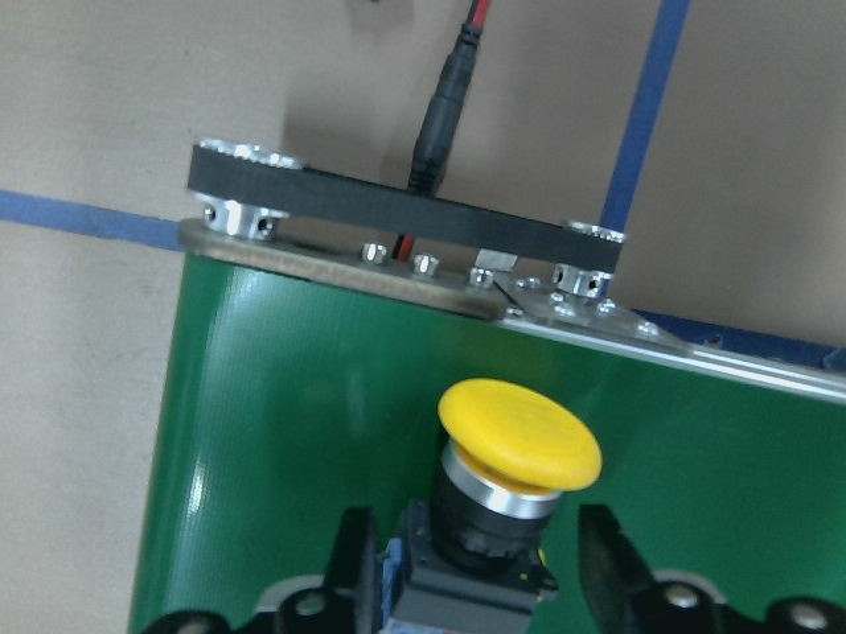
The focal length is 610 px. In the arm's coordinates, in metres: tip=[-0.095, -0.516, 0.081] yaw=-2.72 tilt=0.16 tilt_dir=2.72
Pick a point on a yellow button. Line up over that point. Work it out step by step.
Yellow button: pixel (518, 432)
Going straight down, the gripper lands at: (474, 539)
Error right in the image ≈ 0.008 m
Error up in the image ≈ 0.036 m
Image right, in the arm's axes = (cos(yaw), sin(yaw)) = (cos(-2.72), sin(-2.72)) = (-0.912, -0.409)
Image up, in the arm's axes = (-sin(yaw), cos(yaw)) = (0.409, -0.912)
Move = error right × image right + error up × image up = 0.008 × (-0.912, -0.409) + 0.036 × (0.409, -0.912) = (0.007, -0.036) m
New position = tip + move = (-0.095, -0.516) + (0.007, -0.036) = (-0.088, -0.552) m
Distance to move = √(0.007² + (-0.036)²) = 0.037 m
Lined up already (within 0.02 m)? 0.037 ≥ 0.02, so no
